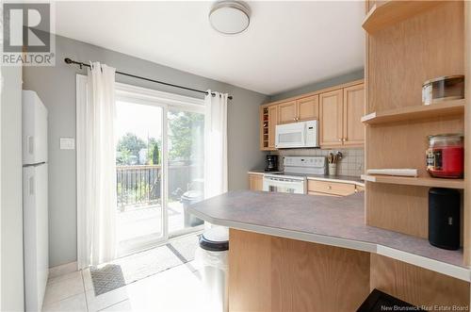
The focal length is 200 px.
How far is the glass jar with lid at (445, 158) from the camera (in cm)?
63.6
